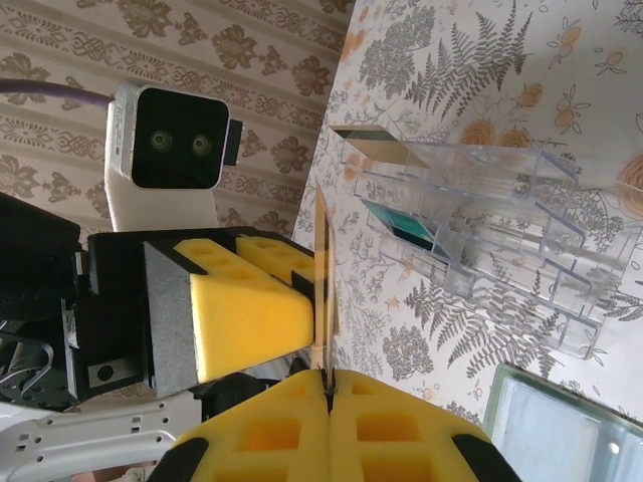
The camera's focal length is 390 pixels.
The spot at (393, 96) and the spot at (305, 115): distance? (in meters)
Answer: 0.264 meters
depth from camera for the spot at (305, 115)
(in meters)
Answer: 0.703 meters
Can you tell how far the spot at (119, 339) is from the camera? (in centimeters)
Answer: 15.6 centimeters
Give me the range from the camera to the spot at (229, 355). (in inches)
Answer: 4.7 inches
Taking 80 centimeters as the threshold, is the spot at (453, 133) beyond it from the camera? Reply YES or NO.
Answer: NO
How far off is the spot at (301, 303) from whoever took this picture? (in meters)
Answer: 0.120 meters
